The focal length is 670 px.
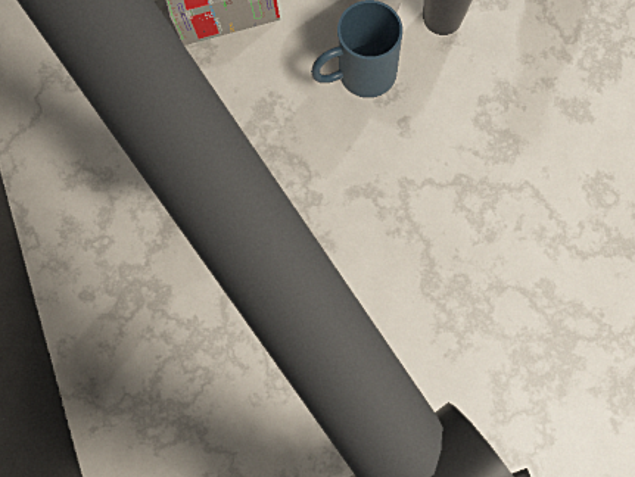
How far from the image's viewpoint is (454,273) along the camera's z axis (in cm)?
75.8

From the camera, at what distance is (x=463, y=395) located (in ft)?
2.377

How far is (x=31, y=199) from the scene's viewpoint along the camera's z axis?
0.804m

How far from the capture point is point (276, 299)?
29.1cm

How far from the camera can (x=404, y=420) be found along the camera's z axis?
11.71 inches

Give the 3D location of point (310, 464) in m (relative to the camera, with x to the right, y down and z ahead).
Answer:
(-0.008, 0.243, 0.715)

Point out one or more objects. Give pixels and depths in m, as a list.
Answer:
- mug (369, 39): 0.814 m

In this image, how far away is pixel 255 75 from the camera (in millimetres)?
829

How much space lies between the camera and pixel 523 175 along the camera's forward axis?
0.782 m

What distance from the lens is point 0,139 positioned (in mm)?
824
